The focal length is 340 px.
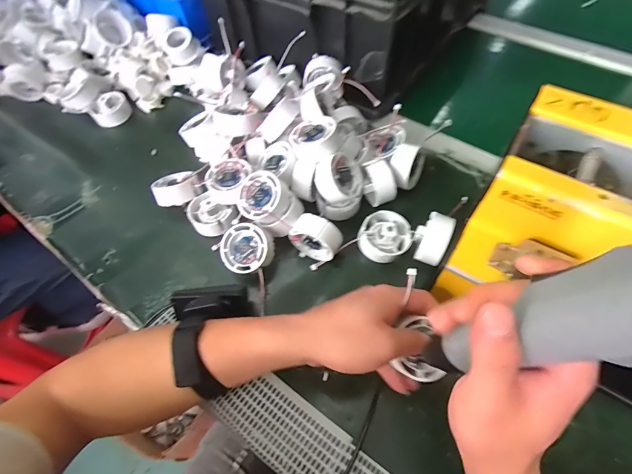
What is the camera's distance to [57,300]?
764mm

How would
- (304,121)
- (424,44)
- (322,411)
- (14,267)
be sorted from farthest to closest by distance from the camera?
(14,267) > (424,44) > (304,121) > (322,411)

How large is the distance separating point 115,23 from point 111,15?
0.037 feet

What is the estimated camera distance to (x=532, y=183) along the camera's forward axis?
0.827 ft

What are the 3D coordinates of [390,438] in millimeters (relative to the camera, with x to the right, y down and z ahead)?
(66, 177, 297)

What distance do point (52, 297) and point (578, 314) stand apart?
926 millimetres

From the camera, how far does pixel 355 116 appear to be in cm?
45.7

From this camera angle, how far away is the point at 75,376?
0.28 m

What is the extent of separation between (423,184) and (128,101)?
0.47 metres

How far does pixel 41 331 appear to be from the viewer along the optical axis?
0.91m

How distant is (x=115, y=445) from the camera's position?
96.5 centimetres

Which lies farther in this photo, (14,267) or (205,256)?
(14,267)

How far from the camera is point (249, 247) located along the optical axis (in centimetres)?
37.0

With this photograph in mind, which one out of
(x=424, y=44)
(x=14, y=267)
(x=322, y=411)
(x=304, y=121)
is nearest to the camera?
(x=322, y=411)

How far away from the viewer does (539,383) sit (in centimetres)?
17.5

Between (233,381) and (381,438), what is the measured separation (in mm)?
138

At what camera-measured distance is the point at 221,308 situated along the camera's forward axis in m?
0.31

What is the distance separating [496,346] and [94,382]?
0.981 ft

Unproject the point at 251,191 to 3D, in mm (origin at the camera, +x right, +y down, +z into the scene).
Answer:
(-72, -51, 377)

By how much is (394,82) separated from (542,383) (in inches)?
17.44

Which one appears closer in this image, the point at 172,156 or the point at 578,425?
the point at 578,425

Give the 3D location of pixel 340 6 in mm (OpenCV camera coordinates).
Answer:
(29, -273, 400)

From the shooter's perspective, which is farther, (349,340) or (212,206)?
(212,206)
